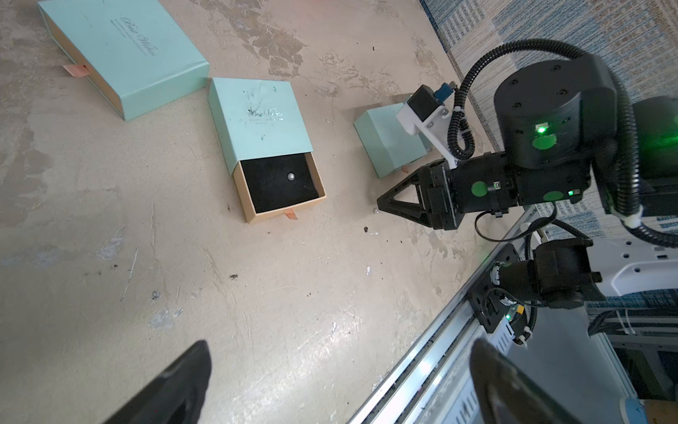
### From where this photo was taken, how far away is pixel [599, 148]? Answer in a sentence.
The camera is separated from pixel [599, 148] by 0.198 meters.

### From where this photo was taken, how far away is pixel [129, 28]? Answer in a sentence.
The camera is separated from pixel [129, 28] by 0.225 meters.

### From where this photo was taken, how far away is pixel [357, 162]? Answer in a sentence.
The camera is separated from pixel [357, 162] by 0.380 meters.

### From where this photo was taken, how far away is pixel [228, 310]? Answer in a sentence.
The camera is separated from pixel [228, 310] by 0.246 meters.

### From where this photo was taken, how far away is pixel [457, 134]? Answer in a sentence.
The camera is separated from pixel [457, 134] by 0.286 meters.

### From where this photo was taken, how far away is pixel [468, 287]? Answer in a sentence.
The camera is separated from pixel [468, 287] by 0.444 meters.

